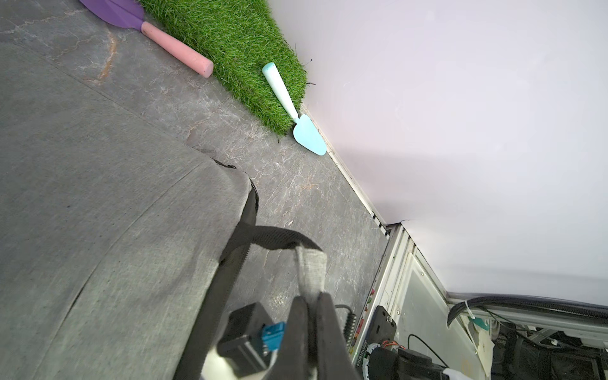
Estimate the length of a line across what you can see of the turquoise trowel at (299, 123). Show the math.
True span: about 19.0 cm
Edge pixels: (264, 66), (319, 154)
Span in the image = sqrt((319 - 264)^2 + (154 - 66)^2) = 104 px
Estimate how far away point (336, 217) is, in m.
0.465
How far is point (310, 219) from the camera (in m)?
0.421
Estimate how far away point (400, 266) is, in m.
0.559
